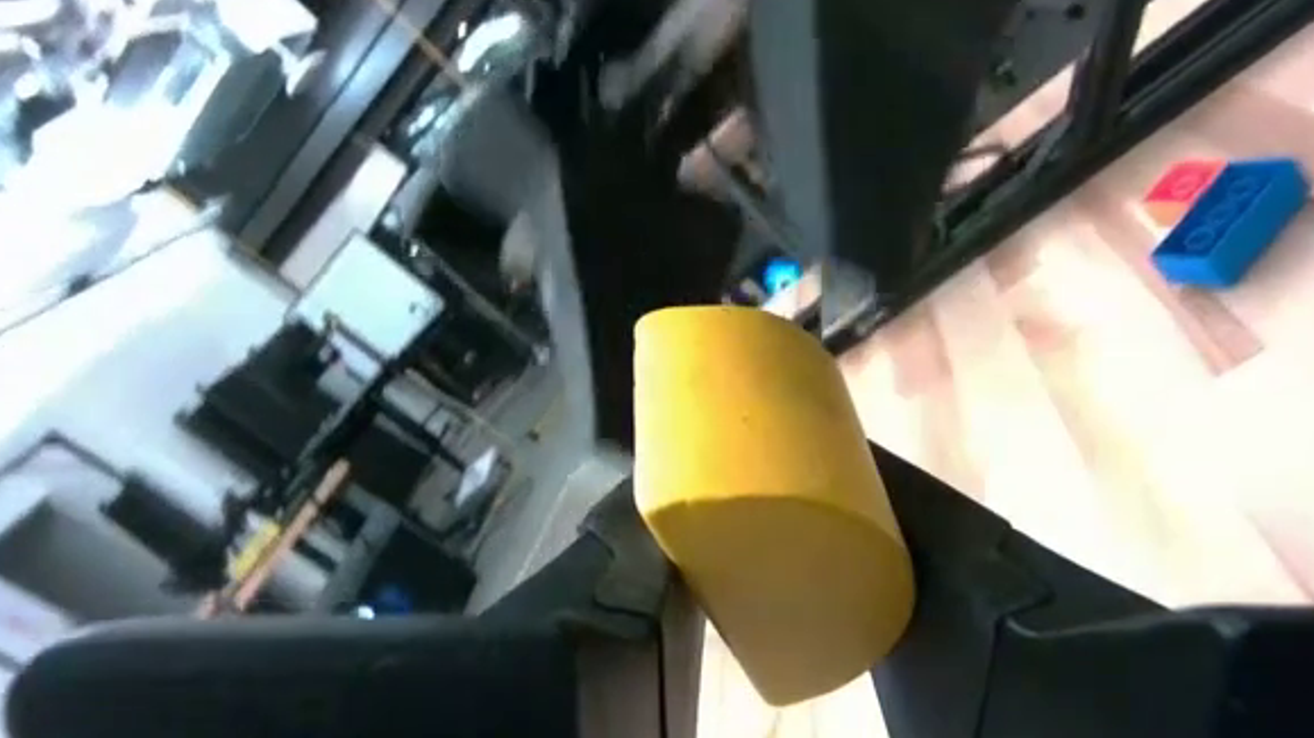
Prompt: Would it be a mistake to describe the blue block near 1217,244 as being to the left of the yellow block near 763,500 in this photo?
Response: yes

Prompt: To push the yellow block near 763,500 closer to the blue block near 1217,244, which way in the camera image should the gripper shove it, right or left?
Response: right

